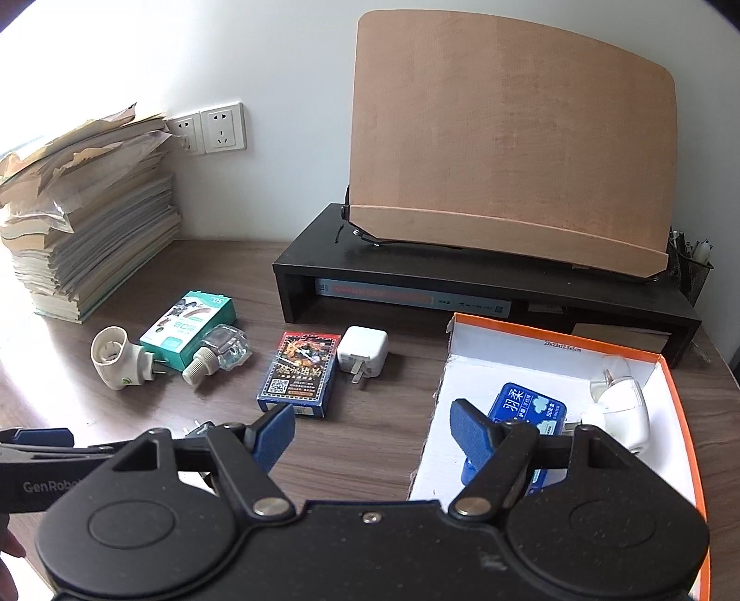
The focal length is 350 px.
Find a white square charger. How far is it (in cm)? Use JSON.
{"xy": [363, 353], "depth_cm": 30.9}
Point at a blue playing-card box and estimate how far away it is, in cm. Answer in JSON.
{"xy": [298, 377], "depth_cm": 29.7}
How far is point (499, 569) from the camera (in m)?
0.040
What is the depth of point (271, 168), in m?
0.503
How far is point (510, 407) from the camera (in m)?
0.245
